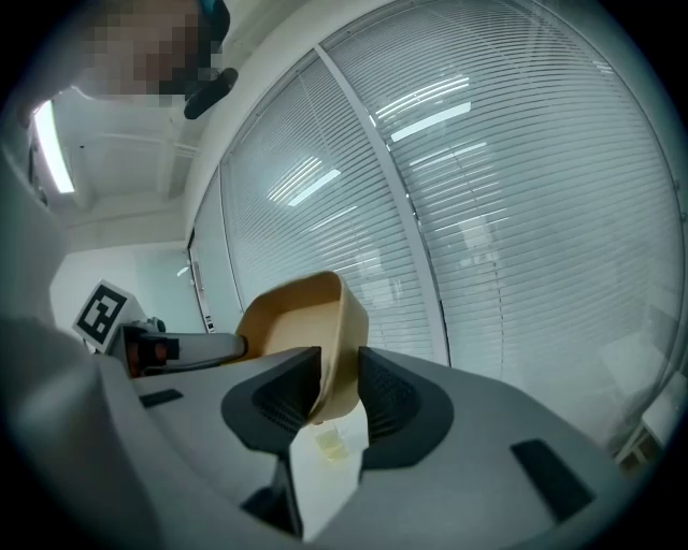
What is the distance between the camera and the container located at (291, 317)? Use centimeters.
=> 15.8
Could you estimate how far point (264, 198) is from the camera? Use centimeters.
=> 69.7
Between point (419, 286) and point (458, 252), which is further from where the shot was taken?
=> point (419, 286)
